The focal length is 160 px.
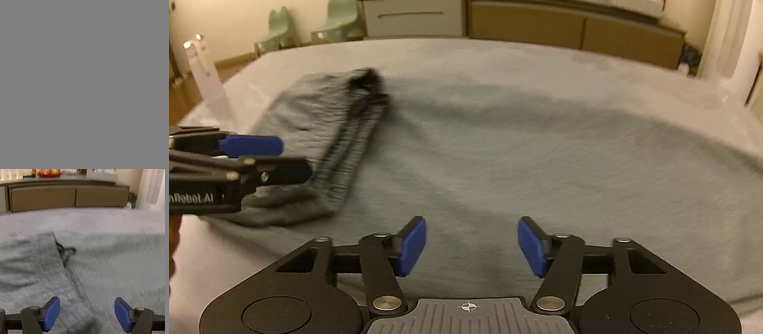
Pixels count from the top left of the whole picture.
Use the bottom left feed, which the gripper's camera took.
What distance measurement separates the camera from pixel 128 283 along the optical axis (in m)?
0.255

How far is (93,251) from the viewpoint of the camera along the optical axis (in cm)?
31.1

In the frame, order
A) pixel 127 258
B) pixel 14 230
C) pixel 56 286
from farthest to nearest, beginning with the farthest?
pixel 14 230
pixel 127 258
pixel 56 286

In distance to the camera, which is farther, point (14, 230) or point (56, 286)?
point (14, 230)

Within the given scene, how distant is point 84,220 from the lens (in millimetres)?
486

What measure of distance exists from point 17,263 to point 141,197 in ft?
6.241

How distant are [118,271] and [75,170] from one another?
1.595 metres

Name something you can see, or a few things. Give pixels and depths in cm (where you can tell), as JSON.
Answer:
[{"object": "dark drawstring", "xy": [64, 251]}, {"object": "long sideboard", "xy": [34, 195], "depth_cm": 127.8}]

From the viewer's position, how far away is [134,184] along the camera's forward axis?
1.942 m

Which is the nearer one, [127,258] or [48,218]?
[127,258]

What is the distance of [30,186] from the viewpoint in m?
1.245

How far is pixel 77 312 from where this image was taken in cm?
15.8

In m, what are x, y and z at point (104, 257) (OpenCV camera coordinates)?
(0.042, 0.012, 0.305)

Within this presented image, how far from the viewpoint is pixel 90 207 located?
1505mm

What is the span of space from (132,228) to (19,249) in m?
0.356

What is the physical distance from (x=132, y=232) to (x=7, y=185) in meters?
1.172

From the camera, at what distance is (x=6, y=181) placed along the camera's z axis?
3.889 ft

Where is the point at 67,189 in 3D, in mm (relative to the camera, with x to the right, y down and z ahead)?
(-129, -549, 1342)
